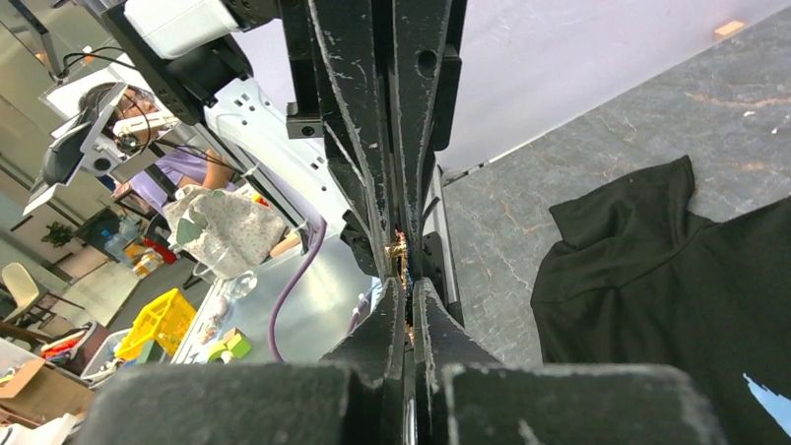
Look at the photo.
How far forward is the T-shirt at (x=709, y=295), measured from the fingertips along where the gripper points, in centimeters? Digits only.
10.2
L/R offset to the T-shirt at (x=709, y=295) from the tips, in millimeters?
right 245
